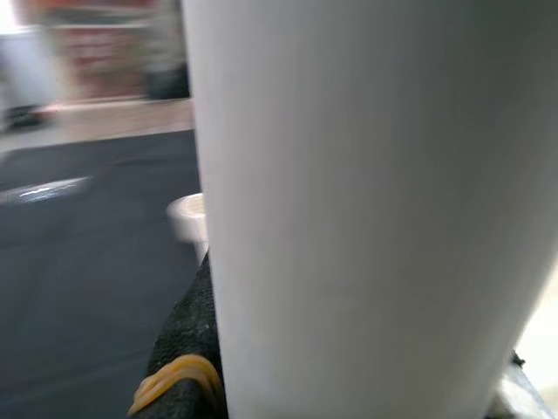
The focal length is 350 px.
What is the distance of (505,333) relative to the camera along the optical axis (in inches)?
2.46

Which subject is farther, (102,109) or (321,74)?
(102,109)

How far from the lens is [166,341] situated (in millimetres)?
67

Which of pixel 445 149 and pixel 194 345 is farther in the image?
pixel 194 345

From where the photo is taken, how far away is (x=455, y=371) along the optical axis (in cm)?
6.2

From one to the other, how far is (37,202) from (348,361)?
527 millimetres

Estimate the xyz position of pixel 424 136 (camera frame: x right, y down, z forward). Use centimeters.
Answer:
(1.8, -0.9, 4.4)

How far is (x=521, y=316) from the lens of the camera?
64 millimetres

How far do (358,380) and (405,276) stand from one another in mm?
22

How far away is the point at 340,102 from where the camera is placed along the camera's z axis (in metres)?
0.044

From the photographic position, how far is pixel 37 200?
471mm

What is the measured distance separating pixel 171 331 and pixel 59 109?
106.6 centimetres

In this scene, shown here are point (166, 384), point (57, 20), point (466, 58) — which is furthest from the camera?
point (57, 20)

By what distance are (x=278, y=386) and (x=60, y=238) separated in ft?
1.354

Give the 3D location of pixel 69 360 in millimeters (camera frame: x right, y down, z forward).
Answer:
(-157, 114, 263)

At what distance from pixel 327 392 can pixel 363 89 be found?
5.1 cm

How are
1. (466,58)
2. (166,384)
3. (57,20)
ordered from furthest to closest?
(57,20) > (166,384) > (466,58)

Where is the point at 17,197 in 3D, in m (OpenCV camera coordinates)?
(-0.358, -0.014, 0.480)

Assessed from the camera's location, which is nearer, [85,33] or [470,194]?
[470,194]

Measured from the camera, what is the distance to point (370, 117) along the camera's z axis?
0.143 ft

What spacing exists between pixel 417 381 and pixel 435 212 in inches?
1.29

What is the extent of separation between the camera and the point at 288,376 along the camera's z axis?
6.3 centimetres

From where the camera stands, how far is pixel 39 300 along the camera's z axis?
0.315m
